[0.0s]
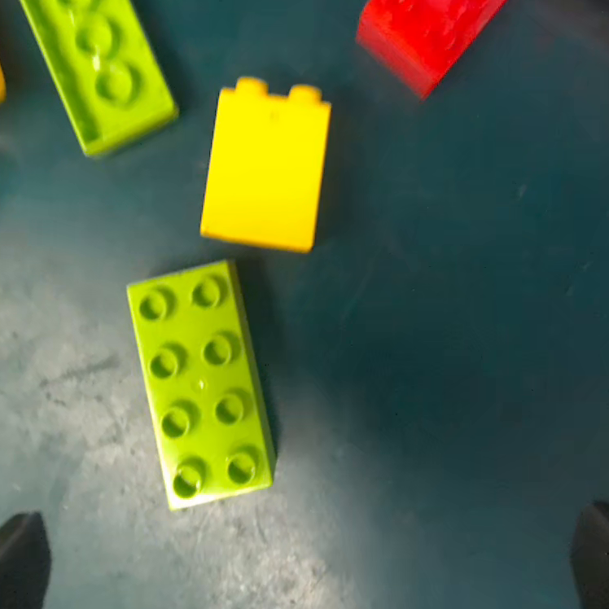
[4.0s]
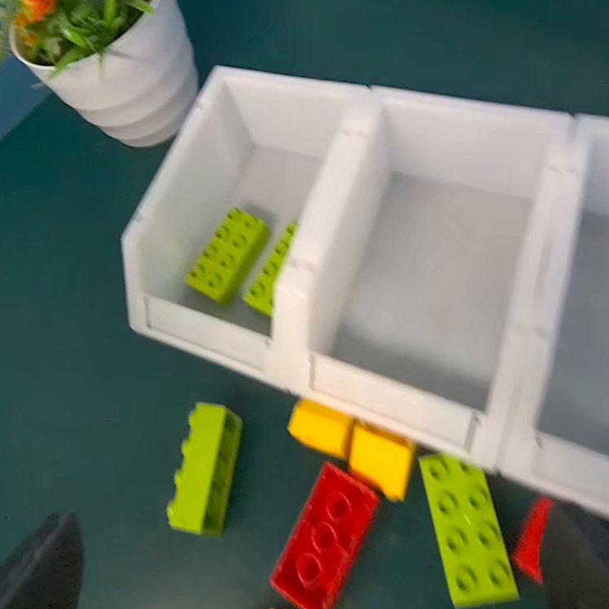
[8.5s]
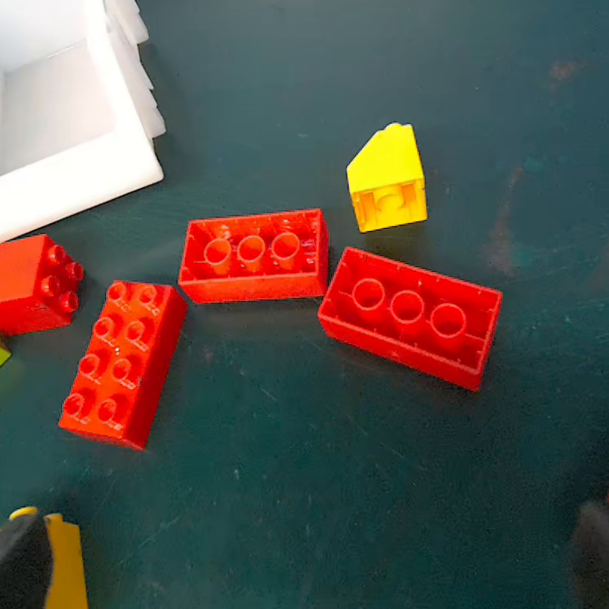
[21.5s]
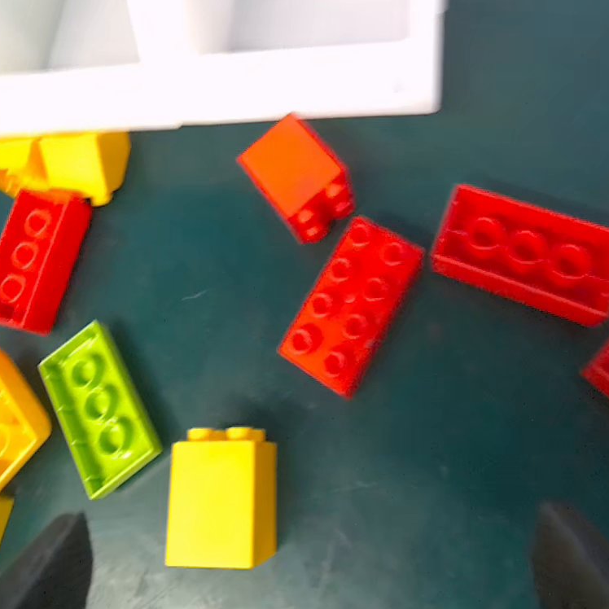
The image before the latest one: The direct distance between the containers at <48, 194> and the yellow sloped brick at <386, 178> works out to 0.170 meters.
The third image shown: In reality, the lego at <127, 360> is 0.036 meters wide.
